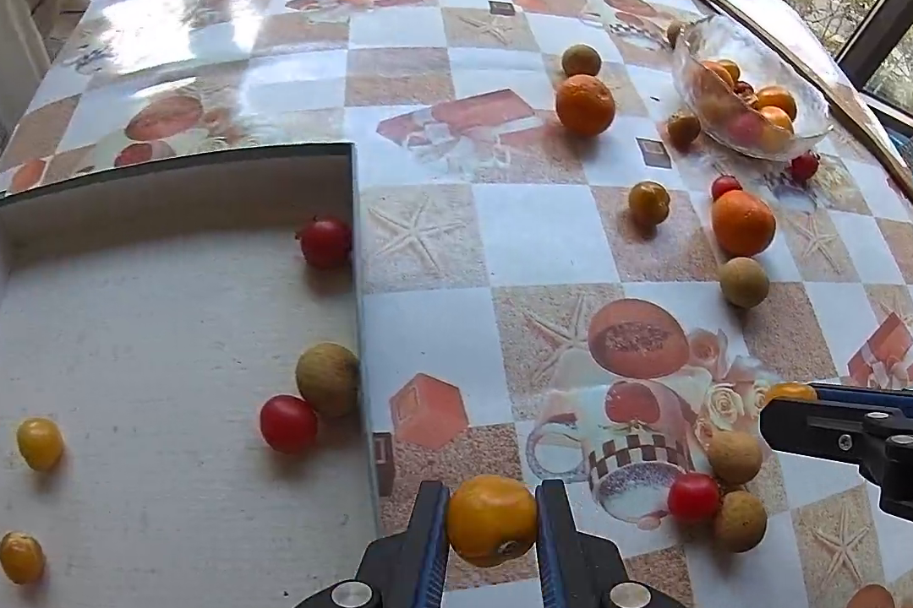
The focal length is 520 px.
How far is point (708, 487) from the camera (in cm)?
19.7
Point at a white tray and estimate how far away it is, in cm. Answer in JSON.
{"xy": [149, 393], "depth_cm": 18.2}
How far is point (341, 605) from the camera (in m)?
0.076
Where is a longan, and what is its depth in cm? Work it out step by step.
Location: (327, 380)
Edge pixels: (327, 342), (327, 419)
Size in the image = 419 - 342 = 77 px
True size: about 2.8 cm
Depth = focal length * true size / size in the image = 520 * 2.8 / 77 = 18.9 cm
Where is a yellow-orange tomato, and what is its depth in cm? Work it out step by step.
Location: (489, 519)
Edge pixels: (492, 475), (492, 566)
Size in the image = 566 - 475 = 91 px
True size: about 2.1 cm
Depth = focal length * true size / size in the image = 520 * 2.1 / 91 = 12.0 cm
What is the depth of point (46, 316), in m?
0.184
